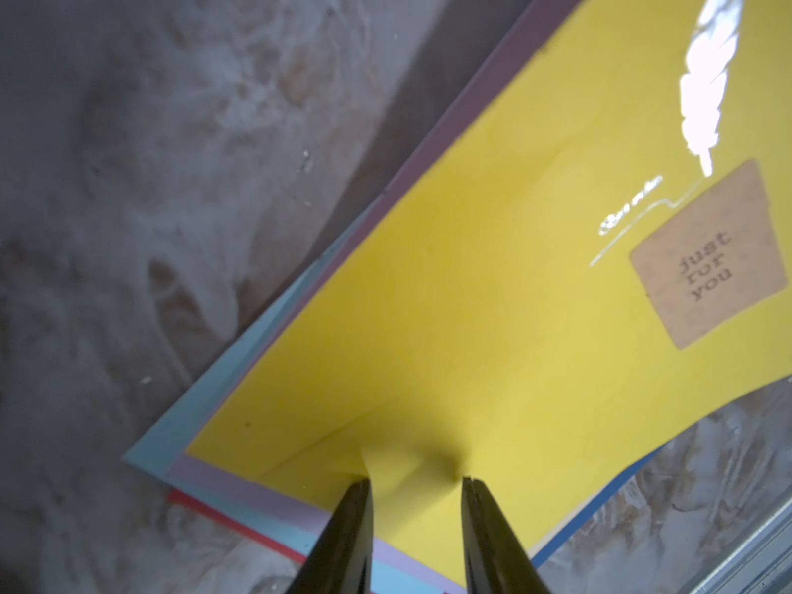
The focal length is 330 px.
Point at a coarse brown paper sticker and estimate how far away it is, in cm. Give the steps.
Location: (707, 262)
Endpoints: (648, 296), (770, 221)
Apparent size = sqrt((770 - 648)**2 + (296 - 221)**2) = 143 px
True size ~ 3.6 cm
Distance from the camera = focal length * true size / apparent size = 330 * 3.6 / 143 = 8.3 cm
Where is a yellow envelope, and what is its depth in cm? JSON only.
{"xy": [464, 308], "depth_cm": 7.8}
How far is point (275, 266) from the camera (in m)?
0.072
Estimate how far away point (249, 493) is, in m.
0.085
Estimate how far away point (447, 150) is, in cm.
6.7
